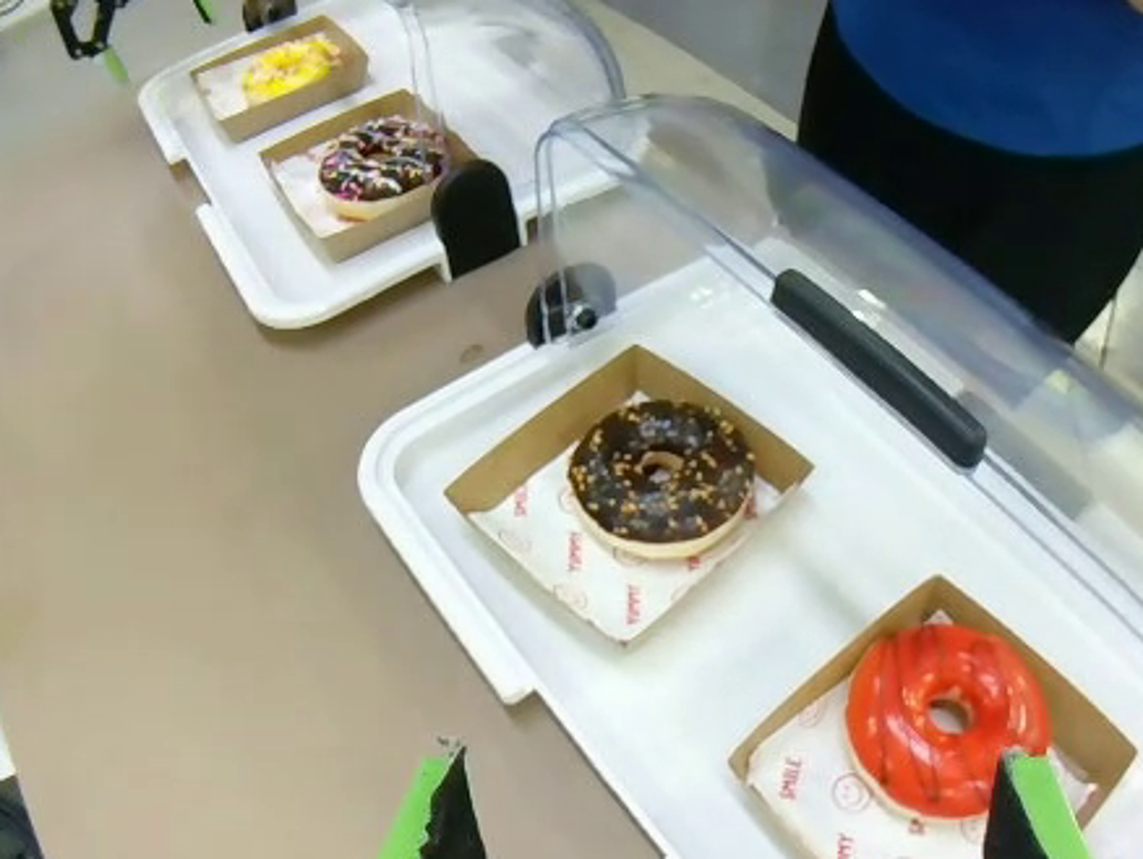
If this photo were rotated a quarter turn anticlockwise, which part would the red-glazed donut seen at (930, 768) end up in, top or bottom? top
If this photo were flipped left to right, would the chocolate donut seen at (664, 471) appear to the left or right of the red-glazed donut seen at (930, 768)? right
